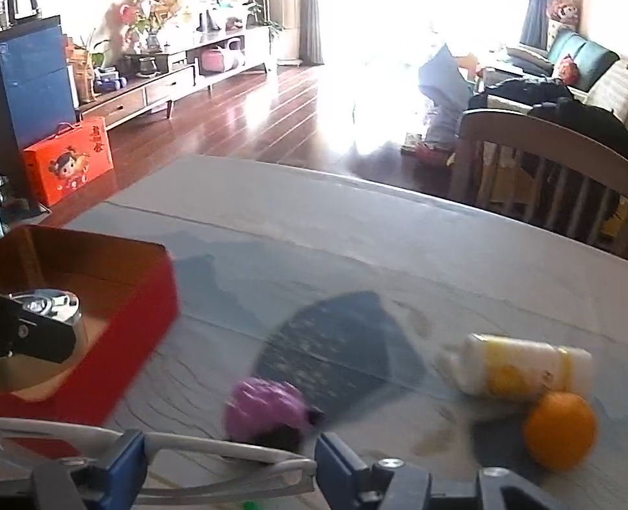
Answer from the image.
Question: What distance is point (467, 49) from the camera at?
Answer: Roughly 418.6 centimeters

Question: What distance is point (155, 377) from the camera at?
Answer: Roughly 34.7 centimeters

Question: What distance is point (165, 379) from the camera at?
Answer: Roughly 34.5 centimeters

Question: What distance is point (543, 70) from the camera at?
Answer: Roughly 331.7 centimeters

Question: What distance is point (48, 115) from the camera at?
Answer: Roughly 204.8 centimeters

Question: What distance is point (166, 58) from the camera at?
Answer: Roughly 291.0 centimeters

